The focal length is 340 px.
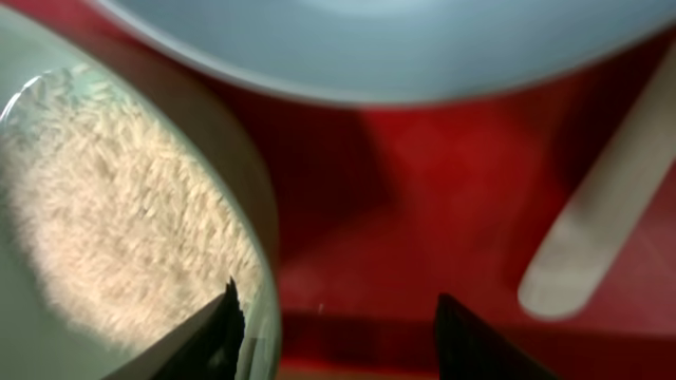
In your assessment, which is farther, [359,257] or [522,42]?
[359,257]

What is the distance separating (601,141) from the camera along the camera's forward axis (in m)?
0.10

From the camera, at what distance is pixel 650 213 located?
104mm

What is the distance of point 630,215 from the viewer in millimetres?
102

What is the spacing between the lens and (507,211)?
0.355 ft

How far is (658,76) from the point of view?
0.285 feet

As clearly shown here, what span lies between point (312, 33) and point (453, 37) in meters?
0.04

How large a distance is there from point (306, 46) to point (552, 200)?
87 mm

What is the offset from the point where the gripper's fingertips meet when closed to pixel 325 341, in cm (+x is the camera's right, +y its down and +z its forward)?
(-0.4, 2.4, 3.7)

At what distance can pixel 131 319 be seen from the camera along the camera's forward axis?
4.75 inches

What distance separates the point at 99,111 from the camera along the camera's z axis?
0.326 ft

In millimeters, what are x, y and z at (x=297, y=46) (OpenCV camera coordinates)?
(-11, -39, 92)

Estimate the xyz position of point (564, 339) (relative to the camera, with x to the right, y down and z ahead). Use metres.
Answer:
(0.082, 0.054, 0.124)

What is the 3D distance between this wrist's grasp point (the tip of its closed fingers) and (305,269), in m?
0.03

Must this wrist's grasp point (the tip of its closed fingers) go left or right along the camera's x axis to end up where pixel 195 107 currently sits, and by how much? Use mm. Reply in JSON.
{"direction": "left", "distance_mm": 39}

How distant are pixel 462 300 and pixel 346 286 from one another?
0.04 m

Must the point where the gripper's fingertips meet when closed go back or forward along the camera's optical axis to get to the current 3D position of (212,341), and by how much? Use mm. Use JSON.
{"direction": "back", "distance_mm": 20}

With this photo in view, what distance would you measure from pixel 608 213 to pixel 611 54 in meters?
0.04

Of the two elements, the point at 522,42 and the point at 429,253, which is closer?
the point at 522,42

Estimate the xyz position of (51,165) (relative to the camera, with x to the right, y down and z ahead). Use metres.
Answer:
(-0.090, -0.008, 0.106)

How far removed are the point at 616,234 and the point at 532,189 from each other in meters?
0.03

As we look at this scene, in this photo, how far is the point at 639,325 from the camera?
0.12 meters

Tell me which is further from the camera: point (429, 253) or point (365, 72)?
point (429, 253)

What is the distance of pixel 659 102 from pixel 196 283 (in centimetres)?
14.4

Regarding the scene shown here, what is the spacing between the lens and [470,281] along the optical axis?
0.394ft
